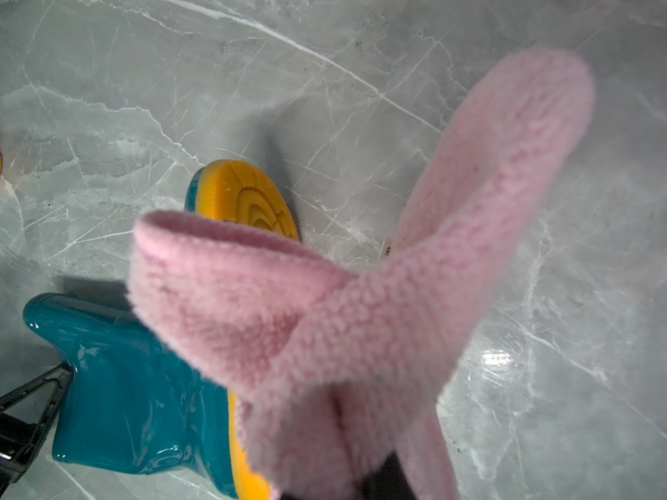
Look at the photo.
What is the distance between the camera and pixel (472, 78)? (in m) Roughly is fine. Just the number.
0.19
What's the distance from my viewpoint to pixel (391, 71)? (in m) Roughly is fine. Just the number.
0.20
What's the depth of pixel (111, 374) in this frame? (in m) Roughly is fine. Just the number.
0.27
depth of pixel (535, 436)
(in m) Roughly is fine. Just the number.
0.20
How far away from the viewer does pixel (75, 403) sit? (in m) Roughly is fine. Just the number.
0.29
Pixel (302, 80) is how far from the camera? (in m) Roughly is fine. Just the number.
0.22
